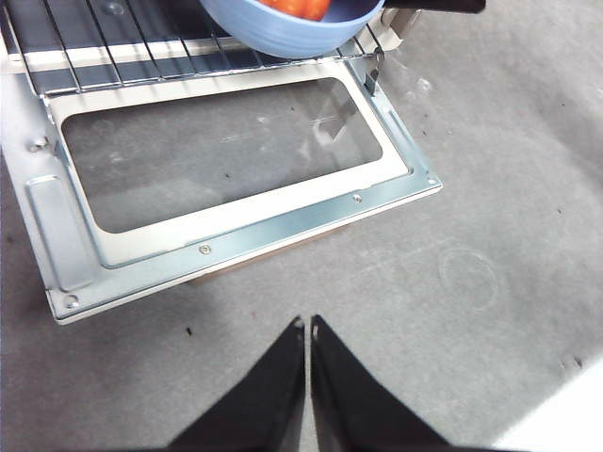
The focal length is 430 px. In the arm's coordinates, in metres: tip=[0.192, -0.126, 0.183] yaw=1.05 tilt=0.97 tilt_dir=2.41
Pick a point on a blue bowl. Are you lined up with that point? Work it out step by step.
Blue bowl: at (277, 33)
Where the gripper would land if lowered straight down: (229, 422)
Offset right in the image ~ -0.009 m (measured parallel to the ground, though from here the point appears right of the landing spot)
Offset up in the image ~ 0.190 m
Image right, in the arm's axes = (cos(yaw), sin(yaw)) = (cos(1.05), sin(1.05)) = (0.498, 0.867)
Image up, in the arm's axes = (-sin(yaw), cos(yaw)) = (-0.867, 0.498)
Move = offset right * image right + offset up * image up = -0.009 * (0.498, 0.867) + 0.190 * (-0.867, 0.498) = (-0.169, 0.087) m
Target = tip + move = (0.192, -0.126) + (-0.169, 0.087) = (0.023, -0.039) m
Distance to move = sqrt((-0.169)**2 + 0.087**2) = 0.190 m
Lined up (within 0.02 m)? 0.190 >= 0.02, so no
